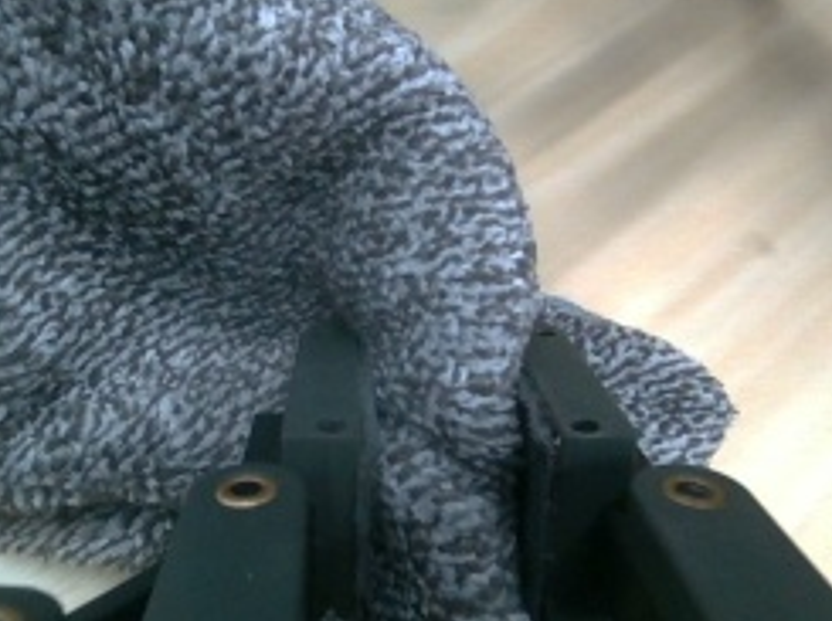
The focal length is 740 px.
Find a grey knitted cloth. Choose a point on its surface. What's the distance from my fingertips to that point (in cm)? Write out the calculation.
Where the fingertips would meet: at (419, 378), depth: about 11.4 cm
Grey knitted cloth: at (147, 212), depth: about 8.8 cm
Ahead = object depth - fingertip depth = 8.8 - 11.4 = -2.6 cm
Right of the fingertips: about -3.5 cm
Down from the fingertips: about -2.2 cm
Total distance = sqrt(ahead^2 + right^2 + down^2) = sqrt((-2.6)^2 + (-3.5)^2 + (-2.2)^2) = 4.9 cm
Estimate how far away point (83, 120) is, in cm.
8.2
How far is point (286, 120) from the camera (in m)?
0.083
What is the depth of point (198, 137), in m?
0.084
